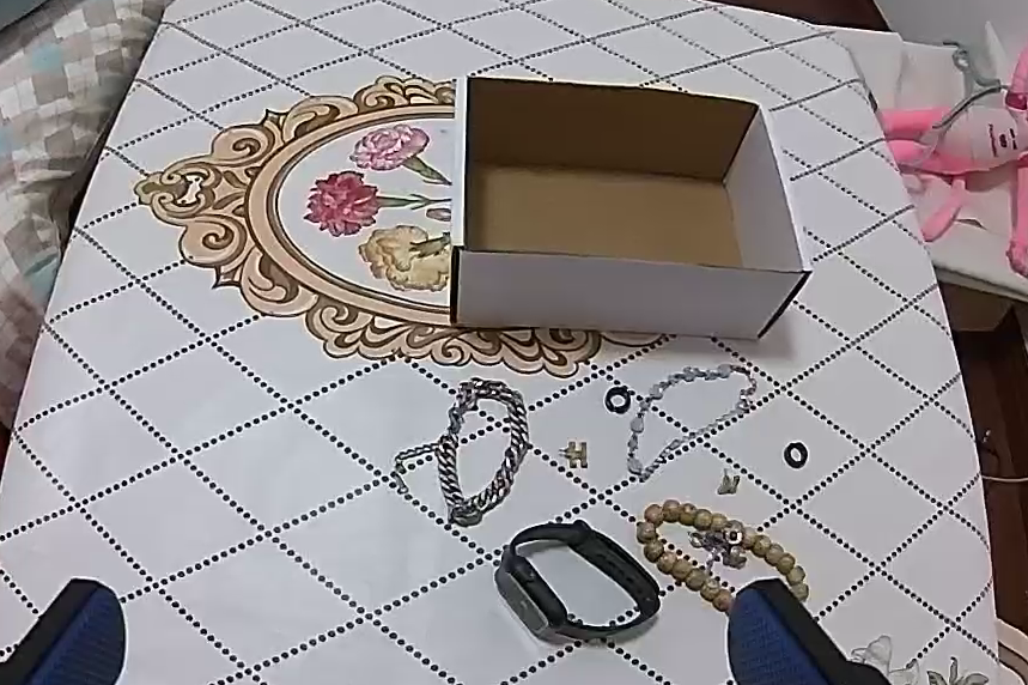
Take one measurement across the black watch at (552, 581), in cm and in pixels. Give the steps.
Actual span ≈ 7.0 cm
Edges: (497, 587), (649, 573)
Span in pixels = sqrt((649 - 497)^2 + (587 - 573)^2) = 153 px
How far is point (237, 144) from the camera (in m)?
0.44
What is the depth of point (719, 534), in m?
0.33
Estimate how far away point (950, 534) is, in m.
0.32
